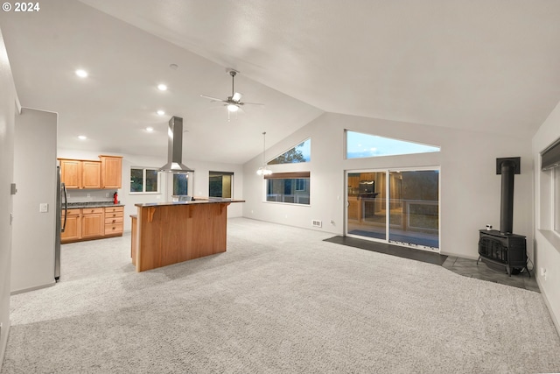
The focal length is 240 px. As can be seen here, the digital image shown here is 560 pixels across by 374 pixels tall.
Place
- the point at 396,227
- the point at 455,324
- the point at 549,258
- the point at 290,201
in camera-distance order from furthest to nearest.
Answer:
the point at 290,201, the point at 396,227, the point at 549,258, the point at 455,324

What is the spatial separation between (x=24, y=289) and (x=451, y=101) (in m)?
5.94

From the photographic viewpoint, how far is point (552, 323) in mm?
2434

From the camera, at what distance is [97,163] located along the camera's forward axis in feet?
20.7

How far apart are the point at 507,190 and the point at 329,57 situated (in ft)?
12.1

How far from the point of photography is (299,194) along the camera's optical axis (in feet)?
26.5

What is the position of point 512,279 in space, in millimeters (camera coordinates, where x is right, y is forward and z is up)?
(3416, 3537, -1364)

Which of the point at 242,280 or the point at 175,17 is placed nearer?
the point at 175,17

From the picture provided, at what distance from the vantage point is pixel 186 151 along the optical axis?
310 inches

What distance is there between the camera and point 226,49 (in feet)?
10.6

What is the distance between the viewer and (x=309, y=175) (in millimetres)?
7625

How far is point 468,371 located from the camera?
1.79 metres

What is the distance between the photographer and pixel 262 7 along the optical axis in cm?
207

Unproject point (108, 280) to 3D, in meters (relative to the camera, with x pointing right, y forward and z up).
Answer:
(-2.45, 3.45, -1.34)

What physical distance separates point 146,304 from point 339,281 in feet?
8.16

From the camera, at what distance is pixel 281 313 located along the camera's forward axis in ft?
8.50

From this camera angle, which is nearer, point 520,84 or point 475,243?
point 520,84

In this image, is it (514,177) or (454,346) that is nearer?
(454,346)

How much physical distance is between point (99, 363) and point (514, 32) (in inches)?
149

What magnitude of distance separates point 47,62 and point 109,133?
2.51 meters

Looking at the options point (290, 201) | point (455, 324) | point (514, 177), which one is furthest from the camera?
point (290, 201)

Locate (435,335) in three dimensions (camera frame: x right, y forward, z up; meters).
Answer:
(1.44, 2.22, -1.37)

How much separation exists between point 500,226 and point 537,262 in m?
0.64
